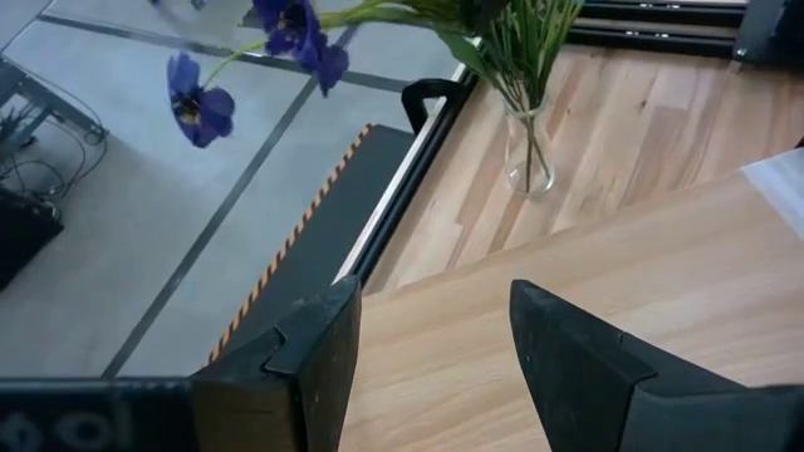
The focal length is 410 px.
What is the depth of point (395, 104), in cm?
188.3
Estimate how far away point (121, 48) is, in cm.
297.4
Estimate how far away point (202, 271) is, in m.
1.780
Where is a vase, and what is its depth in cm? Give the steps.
Position in the image: (529, 152)
Edge pixels: (507, 150), (551, 148)
Span in pixels = sqrt((551 - 507)^2 + (150 - 148)^2) = 44 px
Real span: about 5.0 cm
Depth = focal length * real span / span in pixels = 410 * 5.0 / 44 = 46.6 cm
